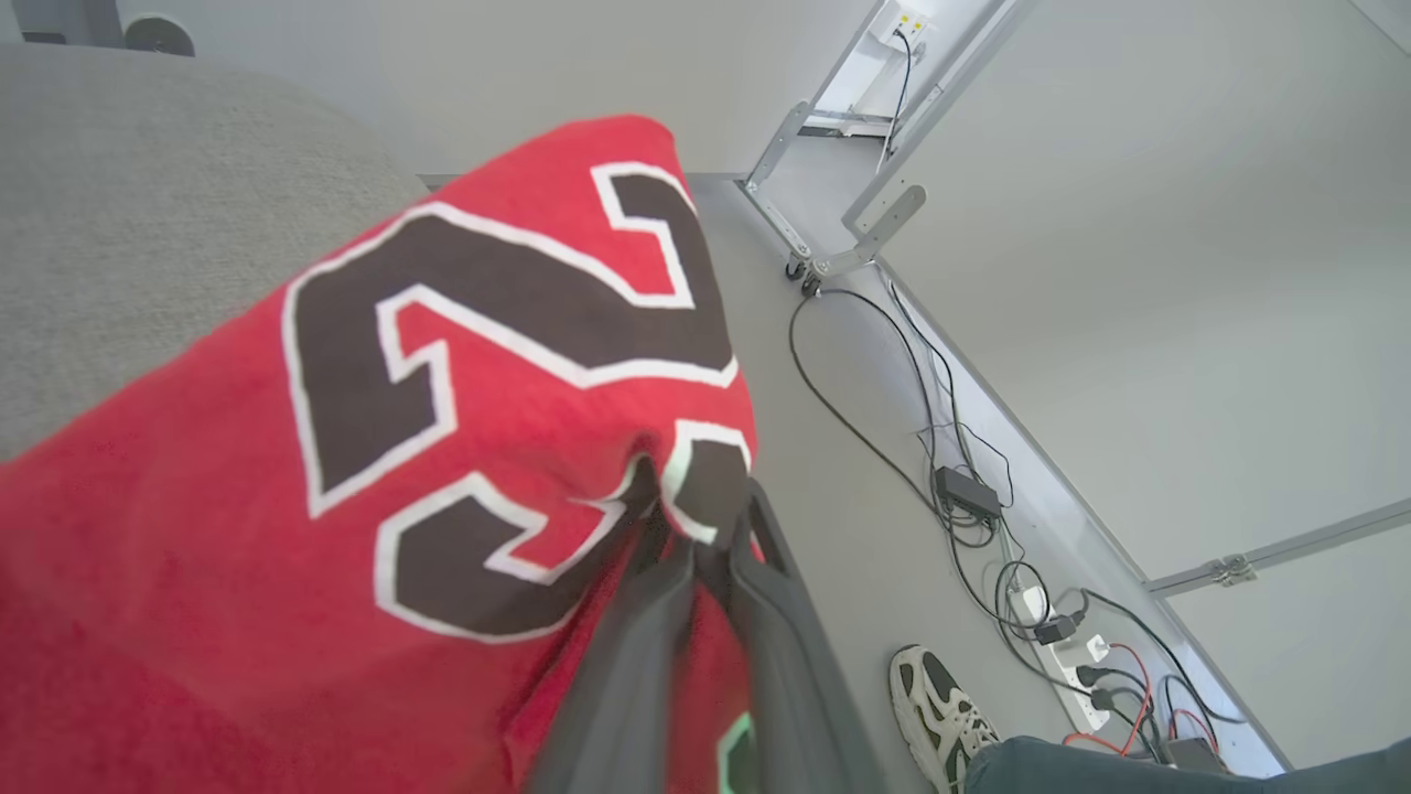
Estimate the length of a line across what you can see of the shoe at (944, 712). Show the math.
Physical size ≈ 9.0 cm
Edges: (906, 741), (967, 695)
Size in the image = √((967 - 906)² + (741 - 695)²) = 76 px
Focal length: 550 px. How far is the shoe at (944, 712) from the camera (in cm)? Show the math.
Depth = focal length · physical size / size in the image = 550 · 9.0 / 76 = 65.1 cm
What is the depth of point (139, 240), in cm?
21.0
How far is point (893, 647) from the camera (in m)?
0.70
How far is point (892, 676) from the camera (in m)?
0.66
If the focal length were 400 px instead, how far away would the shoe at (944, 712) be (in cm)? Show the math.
Depth = focal length · physical size / size in the image = 400 · 9.0 / 76 = 47.4 cm
